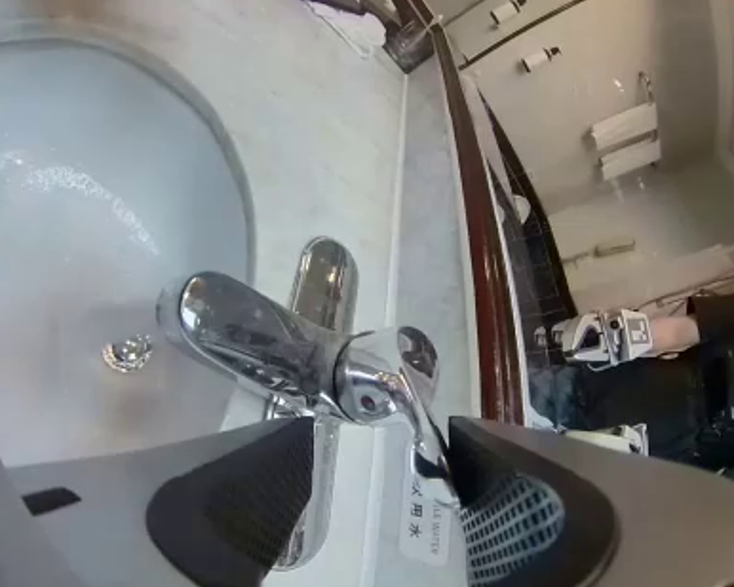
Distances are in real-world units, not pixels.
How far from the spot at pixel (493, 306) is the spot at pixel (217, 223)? 9.6in
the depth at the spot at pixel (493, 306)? 9.1in
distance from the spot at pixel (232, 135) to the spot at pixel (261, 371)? 8.5in
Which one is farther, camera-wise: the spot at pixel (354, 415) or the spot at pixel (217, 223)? the spot at pixel (217, 223)
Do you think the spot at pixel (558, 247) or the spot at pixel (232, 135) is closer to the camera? the spot at pixel (232, 135)
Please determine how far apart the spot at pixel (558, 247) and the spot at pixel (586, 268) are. 8.7in
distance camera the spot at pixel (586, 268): 53.7in
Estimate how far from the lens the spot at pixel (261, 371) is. 4.7in
